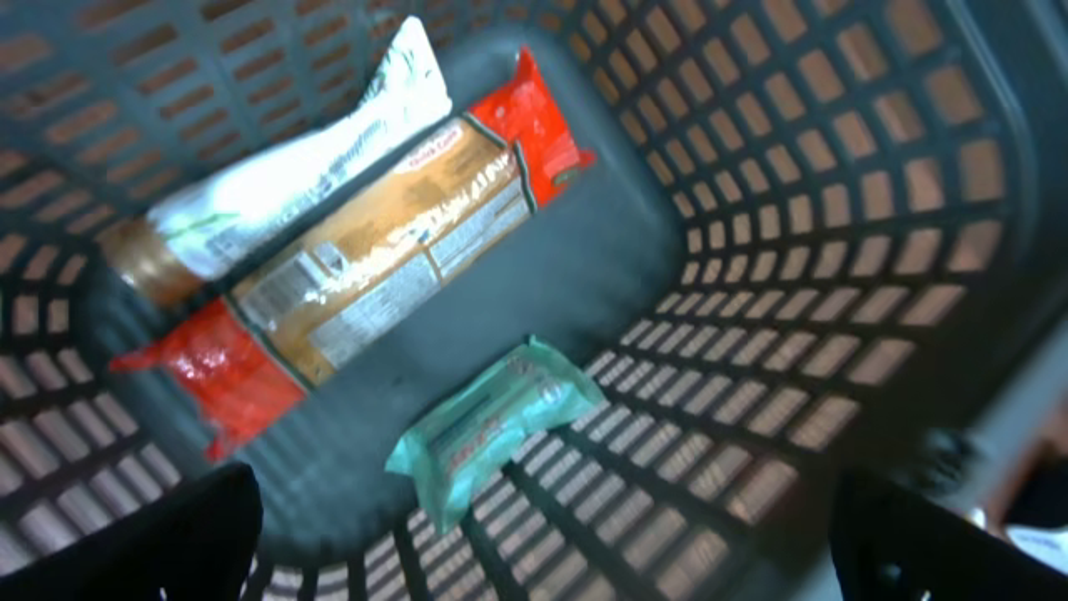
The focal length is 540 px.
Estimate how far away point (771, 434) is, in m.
0.21
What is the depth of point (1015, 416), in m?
0.17
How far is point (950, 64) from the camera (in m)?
0.22
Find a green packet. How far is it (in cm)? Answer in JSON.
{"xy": [531, 393], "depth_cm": 32.1}
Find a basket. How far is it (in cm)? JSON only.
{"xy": [788, 272], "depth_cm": 30.9}
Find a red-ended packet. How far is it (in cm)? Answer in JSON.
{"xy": [272, 339], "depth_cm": 29.3}
